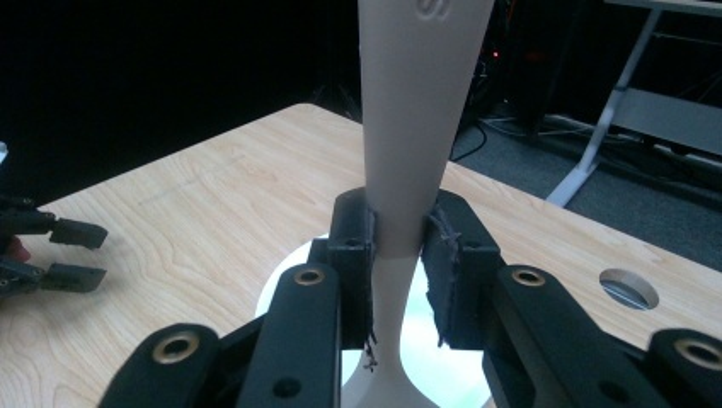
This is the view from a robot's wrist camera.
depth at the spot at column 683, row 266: 377 millimetres
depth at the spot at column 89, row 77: 1062 millimetres
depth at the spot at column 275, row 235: 404 millimetres
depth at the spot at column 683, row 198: 1444 millimetres
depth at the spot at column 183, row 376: 50 millimetres
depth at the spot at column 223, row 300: 336 millimetres
